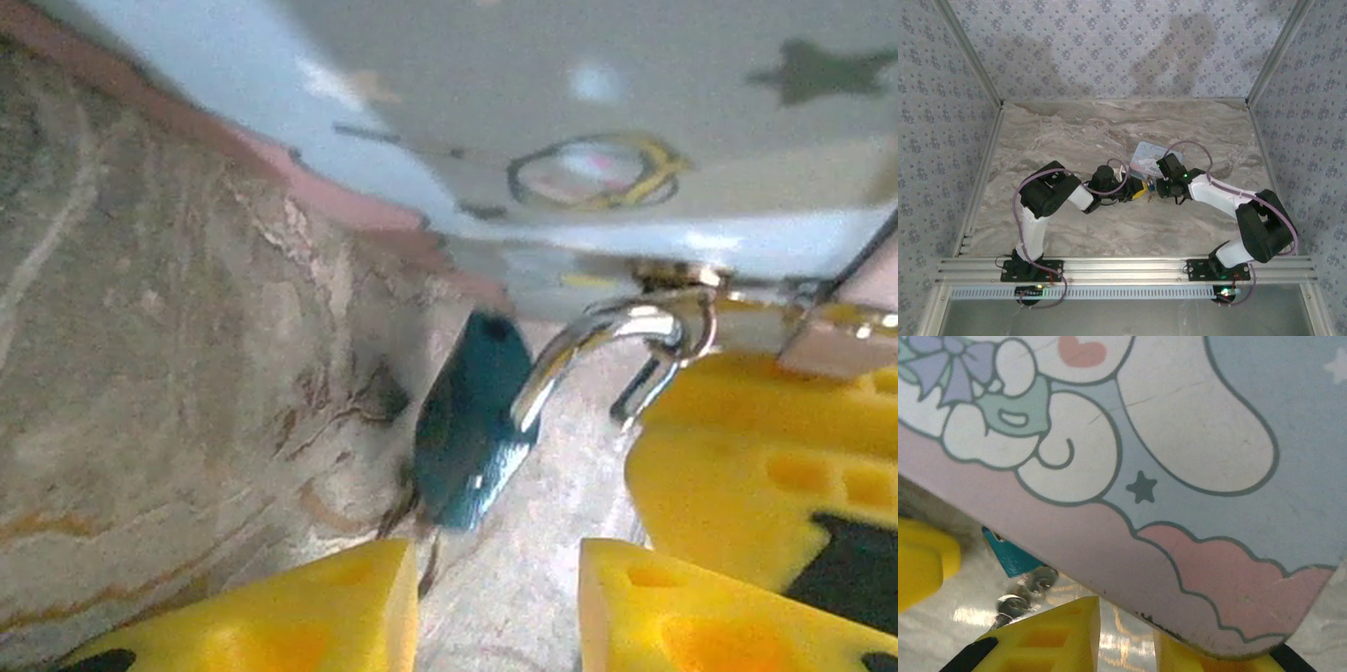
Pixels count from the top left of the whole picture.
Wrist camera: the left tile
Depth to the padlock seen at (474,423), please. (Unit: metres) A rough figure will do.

0.11 m

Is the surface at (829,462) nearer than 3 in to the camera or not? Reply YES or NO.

NO

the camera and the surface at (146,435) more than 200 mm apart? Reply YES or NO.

NO

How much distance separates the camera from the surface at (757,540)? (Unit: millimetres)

122 mm

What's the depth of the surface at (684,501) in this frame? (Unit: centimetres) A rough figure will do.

13 cm

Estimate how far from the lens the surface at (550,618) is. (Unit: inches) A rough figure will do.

11 in

